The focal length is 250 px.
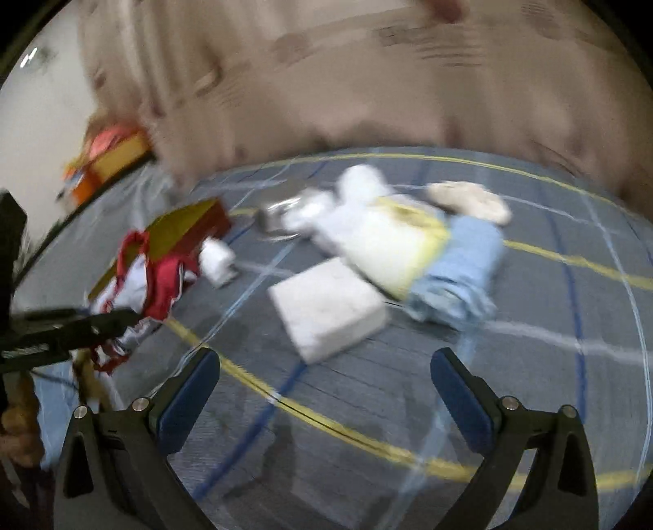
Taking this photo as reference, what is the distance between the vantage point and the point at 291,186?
35.3 cm

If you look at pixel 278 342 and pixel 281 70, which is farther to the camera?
pixel 281 70

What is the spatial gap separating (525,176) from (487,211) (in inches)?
8.11

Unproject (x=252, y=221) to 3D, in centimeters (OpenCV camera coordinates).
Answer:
(-11.8, -9.1, 39.3)

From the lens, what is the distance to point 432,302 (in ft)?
0.500

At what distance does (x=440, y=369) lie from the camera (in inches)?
3.59

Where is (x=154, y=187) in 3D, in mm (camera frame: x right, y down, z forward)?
(-731, -386, 853)

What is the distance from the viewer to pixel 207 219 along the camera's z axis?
33.7 centimetres

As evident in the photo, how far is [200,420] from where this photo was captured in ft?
0.524

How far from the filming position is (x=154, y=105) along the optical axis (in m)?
0.519

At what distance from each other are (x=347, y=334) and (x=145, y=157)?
1.160 m

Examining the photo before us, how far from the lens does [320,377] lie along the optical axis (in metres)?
0.173

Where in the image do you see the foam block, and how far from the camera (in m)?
[327,310], 0.184 m

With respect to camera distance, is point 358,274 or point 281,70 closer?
point 358,274

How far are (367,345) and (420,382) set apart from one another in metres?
0.050

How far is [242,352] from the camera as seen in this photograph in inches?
8.08

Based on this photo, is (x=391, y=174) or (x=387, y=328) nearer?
(x=387, y=328)

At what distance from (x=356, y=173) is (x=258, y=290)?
19.3 centimetres
